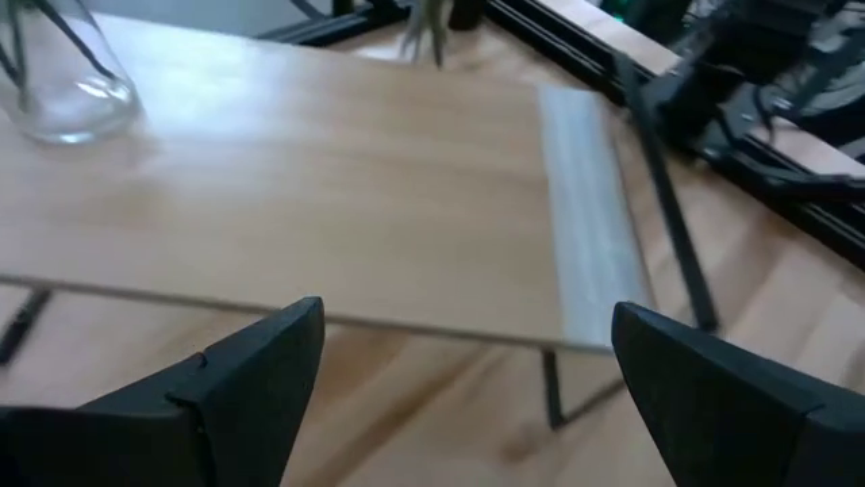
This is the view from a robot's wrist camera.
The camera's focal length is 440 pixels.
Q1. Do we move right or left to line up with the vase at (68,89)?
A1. Left.

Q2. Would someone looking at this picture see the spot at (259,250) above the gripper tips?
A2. Yes.

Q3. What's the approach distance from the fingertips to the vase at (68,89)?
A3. 16.8 centimetres.

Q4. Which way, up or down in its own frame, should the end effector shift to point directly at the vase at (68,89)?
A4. Up.

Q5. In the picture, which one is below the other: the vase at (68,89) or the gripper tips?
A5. The gripper tips.

